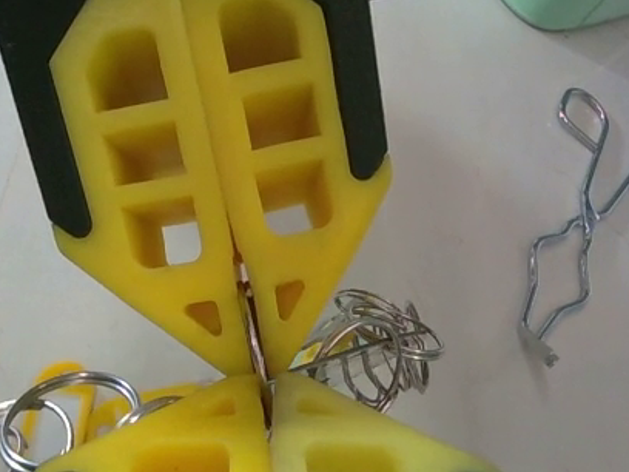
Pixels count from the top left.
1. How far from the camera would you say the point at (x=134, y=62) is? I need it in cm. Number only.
8.7
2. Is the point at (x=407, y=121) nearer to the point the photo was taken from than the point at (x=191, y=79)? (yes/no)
no
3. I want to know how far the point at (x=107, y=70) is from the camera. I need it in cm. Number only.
8.5
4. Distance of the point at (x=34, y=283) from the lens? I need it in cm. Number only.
23.1
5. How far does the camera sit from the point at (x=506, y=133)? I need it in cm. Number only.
38.4
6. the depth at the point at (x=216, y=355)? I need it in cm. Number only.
9.4
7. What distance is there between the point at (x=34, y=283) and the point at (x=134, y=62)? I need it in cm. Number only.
17.2
